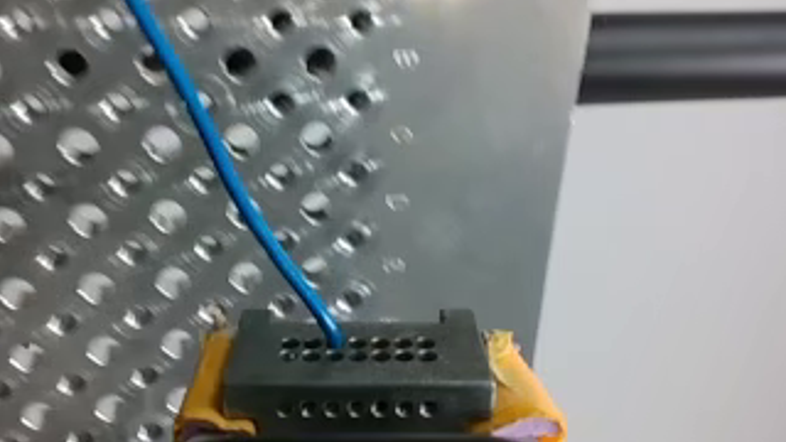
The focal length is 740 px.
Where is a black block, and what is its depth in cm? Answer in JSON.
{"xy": [362, 372], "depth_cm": 11.1}
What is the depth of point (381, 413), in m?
0.11
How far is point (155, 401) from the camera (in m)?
0.22
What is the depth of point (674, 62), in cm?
23.5
